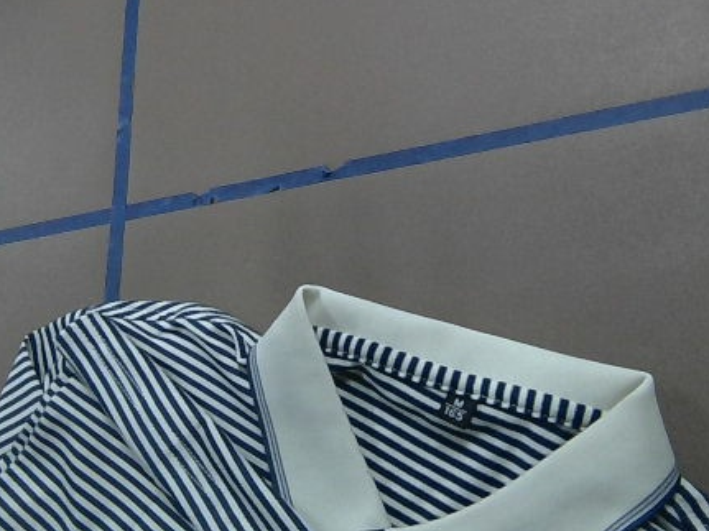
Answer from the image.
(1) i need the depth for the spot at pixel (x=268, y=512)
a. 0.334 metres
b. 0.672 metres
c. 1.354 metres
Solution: a
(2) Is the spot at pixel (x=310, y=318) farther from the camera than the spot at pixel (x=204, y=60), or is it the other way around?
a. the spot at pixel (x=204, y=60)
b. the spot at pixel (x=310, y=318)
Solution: a
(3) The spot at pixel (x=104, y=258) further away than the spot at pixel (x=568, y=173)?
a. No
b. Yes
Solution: b
